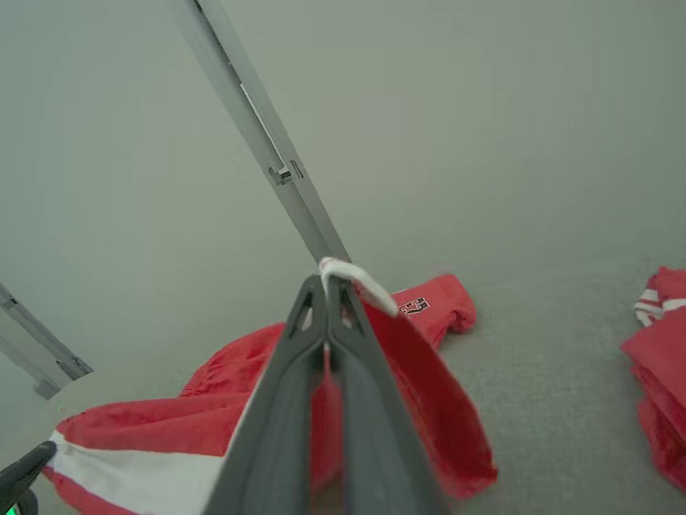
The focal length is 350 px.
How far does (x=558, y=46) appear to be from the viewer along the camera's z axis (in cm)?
45.6

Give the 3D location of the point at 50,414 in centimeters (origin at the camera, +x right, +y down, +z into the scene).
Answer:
(-47.1, 25.4, 52.1)

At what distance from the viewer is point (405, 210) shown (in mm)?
618

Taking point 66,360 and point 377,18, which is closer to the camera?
point 377,18

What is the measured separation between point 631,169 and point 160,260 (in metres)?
0.901

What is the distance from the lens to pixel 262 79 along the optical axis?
0.540 metres

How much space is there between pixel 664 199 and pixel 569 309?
0.399 meters

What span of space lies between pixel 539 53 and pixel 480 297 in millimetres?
342

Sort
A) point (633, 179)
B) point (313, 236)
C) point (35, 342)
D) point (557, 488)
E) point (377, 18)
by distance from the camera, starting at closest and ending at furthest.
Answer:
point (557, 488) → point (377, 18) → point (633, 179) → point (313, 236) → point (35, 342)

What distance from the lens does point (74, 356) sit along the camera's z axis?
113.4 centimetres

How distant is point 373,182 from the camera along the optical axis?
23.59 inches

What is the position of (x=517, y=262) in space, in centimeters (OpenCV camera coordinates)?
(30.0, 1.0, 63.4)

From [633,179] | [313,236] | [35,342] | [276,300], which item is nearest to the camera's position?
[633,179]

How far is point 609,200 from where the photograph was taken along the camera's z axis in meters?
0.550

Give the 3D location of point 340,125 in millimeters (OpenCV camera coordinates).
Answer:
(-4, -207, 557)

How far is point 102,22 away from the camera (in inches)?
21.23

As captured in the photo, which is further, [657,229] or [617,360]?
[657,229]

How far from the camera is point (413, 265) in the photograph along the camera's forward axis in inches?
26.64

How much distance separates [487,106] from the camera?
50.8cm

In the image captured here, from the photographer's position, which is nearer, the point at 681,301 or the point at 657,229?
the point at 681,301

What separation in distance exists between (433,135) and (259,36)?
0.297 m

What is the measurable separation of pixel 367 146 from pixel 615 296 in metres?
0.390

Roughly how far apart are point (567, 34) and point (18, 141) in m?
1.017
